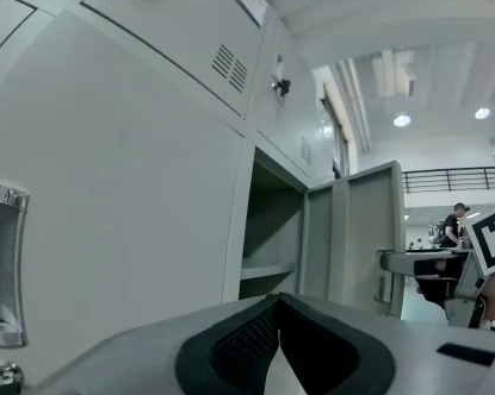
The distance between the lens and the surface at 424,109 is 133.2 inches.
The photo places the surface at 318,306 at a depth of 3.2 inches.
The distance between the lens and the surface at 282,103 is 14.9 inches.
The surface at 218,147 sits 9.1 inches from the camera.
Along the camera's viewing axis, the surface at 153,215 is 6.4 inches out.
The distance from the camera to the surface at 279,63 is 15.0 inches.
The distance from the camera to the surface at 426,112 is 134.2 inches.
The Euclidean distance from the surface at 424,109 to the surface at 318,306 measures 251.4 inches.
